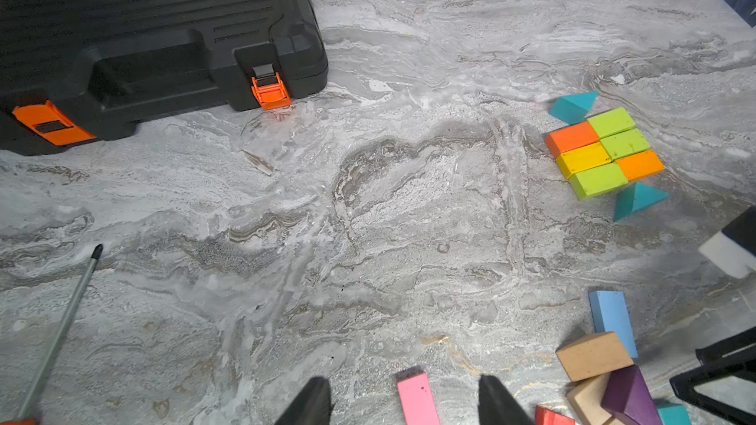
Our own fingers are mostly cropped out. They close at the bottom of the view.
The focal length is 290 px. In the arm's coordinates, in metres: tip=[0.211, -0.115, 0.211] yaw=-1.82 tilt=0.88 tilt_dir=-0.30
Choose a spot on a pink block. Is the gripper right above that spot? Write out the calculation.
Pink block: pixel (416, 393)
Where the gripper would land: (393, 373)
Error right in the image: about 0.020 m
Error up in the image: about -0.015 m
Image right, in the arm's axes = (cos(yaw), sin(yaw)) = (cos(-1.82), sin(-1.82)) = (-0.247, -0.969)
Image up, in the arm's axes = (-sin(yaw), cos(yaw)) = (0.969, -0.247)
Move = error right * image right + error up * image up = 0.020 * (-0.247, -0.969) + (-0.015) * (0.969, -0.247) = (-0.019, -0.016) m
Target = tip + move = (0.211, -0.115) + (-0.019, -0.016) = (0.192, -0.131) m
Distance to move = sqrt((-0.019)^2 + (-0.016)^2) = 0.025 m
Lined up (within 0.02 m)? 0.025 >= 0.02, so no
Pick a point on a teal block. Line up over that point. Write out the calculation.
Teal block: pixel (639, 196)
Where the gripper would land: (393, 373)
Error right in the image: about 0.275 m
Error up in the image: about 0.170 m
Image right, in the arm's axes = (cos(yaw), sin(yaw)) = (cos(-1.82), sin(-1.82)) = (-0.247, -0.969)
Image up, in the arm's axes = (-sin(yaw), cos(yaw)) = (0.969, -0.247)
Move = error right * image right + error up * image up = 0.275 * (-0.247, -0.969) + 0.170 * (0.969, -0.247) = (0.097, -0.308) m
Target = tip + move = (0.211, -0.115) + (0.097, -0.308) = (0.308, -0.423) m
Distance to move = sqrt(0.097^2 + (-0.308)^2) = 0.323 m
Lined up before moving (within 0.02 m)? 0.323 >= 0.02, so no
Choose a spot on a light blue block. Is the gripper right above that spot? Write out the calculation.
Light blue block: pixel (610, 312)
Where the gripper would land: (393, 373)
Error right in the image: about 0.218 m
Error up in the image: about 0.052 m
Image right, in the arm's axes = (cos(yaw), sin(yaw)) = (cos(-1.82), sin(-1.82)) = (-0.247, -0.969)
Image up, in the arm's axes = (-sin(yaw), cos(yaw)) = (0.969, -0.247)
Move = error right * image right + error up * image up = 0.218 * (-0.247, -0.969) + 0.052 * (0.969, -0.247) = (-0.003, -0.224) m
Target = tip + move = (0.211, -0.115) + (-0.003, -0.224) = (0.208, -0.339) m
Distance to move = sqrt((-0.003)^2 + (-0.224)^2) = 0.224 m
Lined up (within 0.02 m)? 0.224 >= 0.02, so no
